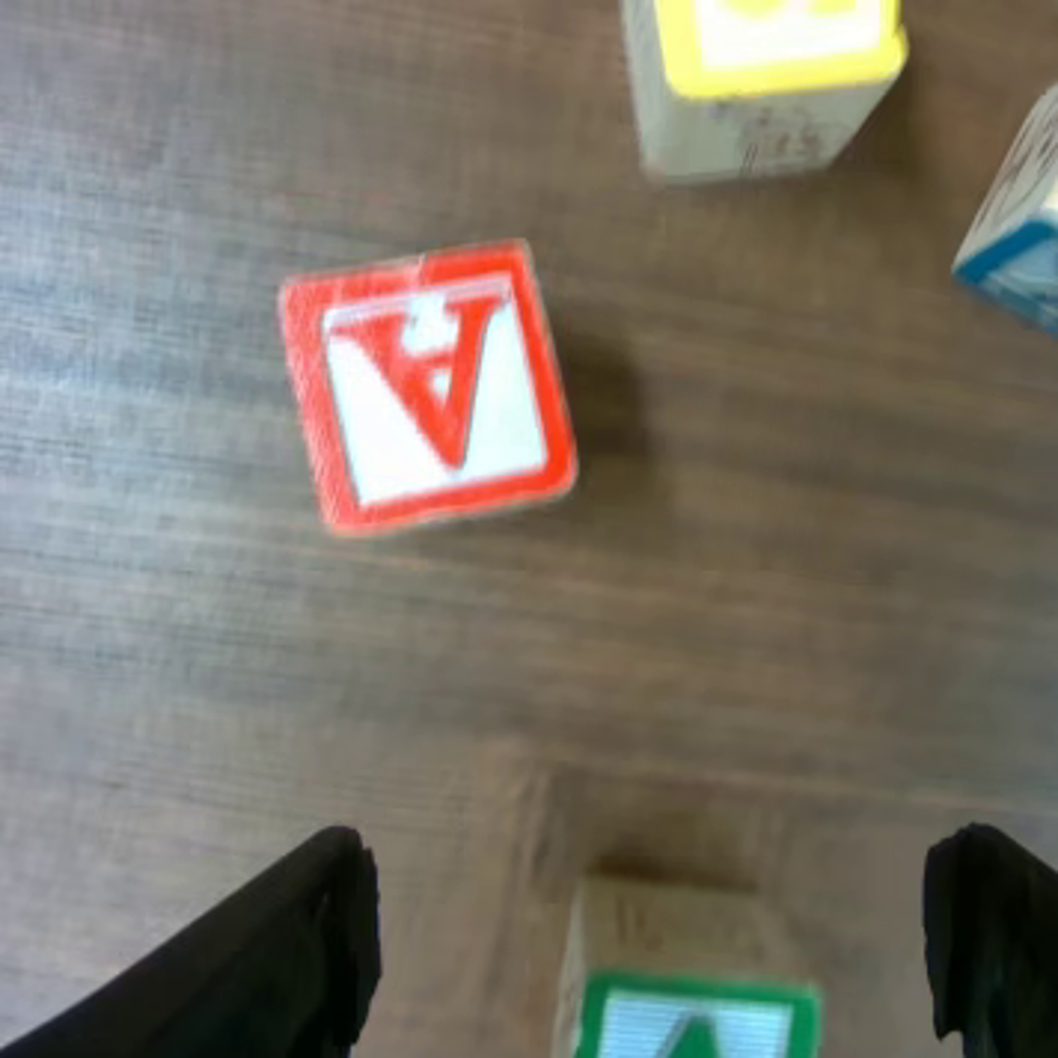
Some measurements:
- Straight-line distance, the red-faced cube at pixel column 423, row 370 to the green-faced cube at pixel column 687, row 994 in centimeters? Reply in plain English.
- Straight-line distance, the red-faced cube at pixel column 423, row 370 to the green-faced cube at pixel column 687, row 994: 8.0 cm.
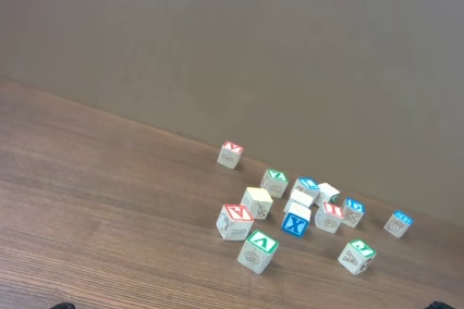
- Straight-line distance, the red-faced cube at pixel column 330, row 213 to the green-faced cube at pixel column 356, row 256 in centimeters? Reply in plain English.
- Straight-line distance, the red-faced cube at pixel column 330, row 213 to the green-faced cube at pixel column 356, row 256: 7.9 cm.
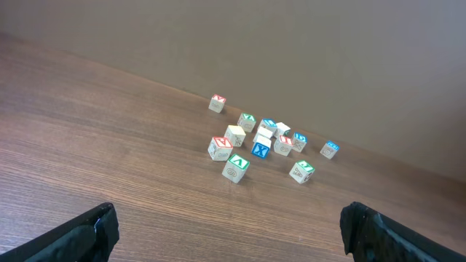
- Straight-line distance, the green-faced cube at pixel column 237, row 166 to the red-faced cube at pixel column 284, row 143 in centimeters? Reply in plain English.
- Straight-line distance, the green-faced cube at pixel column 237, row 166 to the red-faced cube at pixel column 284, row 143: 16.6 cm.
